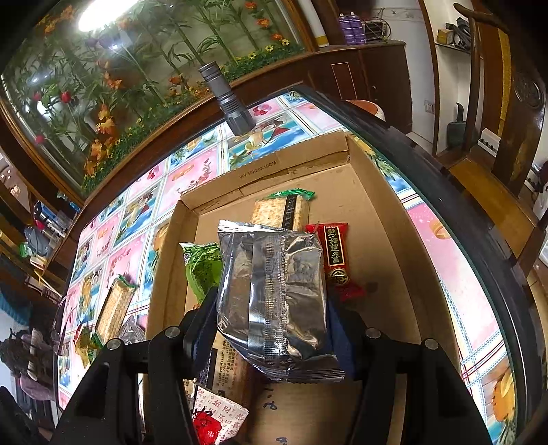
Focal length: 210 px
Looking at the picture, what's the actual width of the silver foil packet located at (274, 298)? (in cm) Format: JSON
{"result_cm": 5.7}

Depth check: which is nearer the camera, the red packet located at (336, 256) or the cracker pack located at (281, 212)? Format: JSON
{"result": "red packet"}

